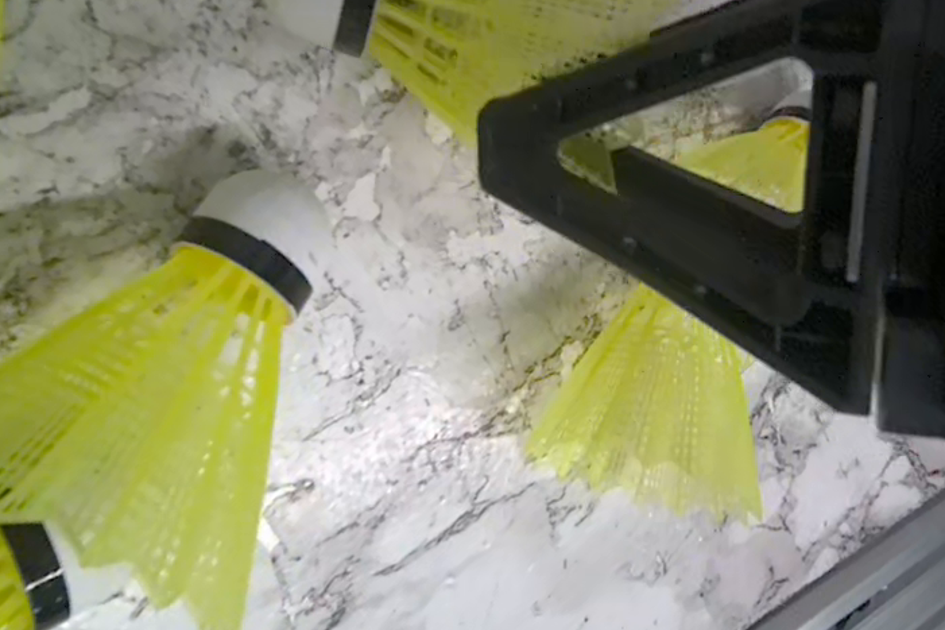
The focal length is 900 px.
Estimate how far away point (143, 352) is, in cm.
15.0
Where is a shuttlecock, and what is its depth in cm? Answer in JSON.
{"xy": [113, 428], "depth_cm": 13.9}
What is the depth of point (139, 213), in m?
0.178
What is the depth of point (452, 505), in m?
0.233
